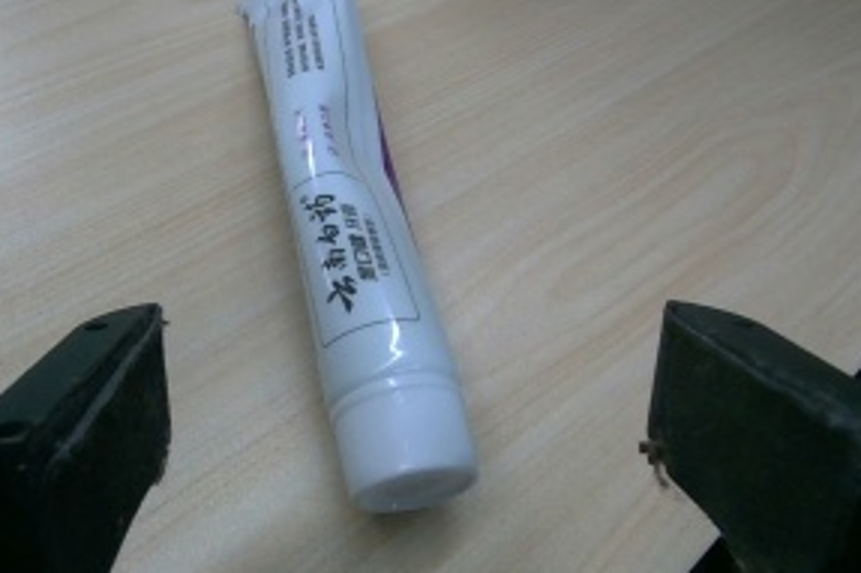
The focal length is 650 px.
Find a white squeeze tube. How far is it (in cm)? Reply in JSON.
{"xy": [385, 358], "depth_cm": 13.3}
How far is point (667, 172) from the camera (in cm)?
21.7
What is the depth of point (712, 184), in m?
0.215
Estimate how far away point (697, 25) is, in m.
0.273
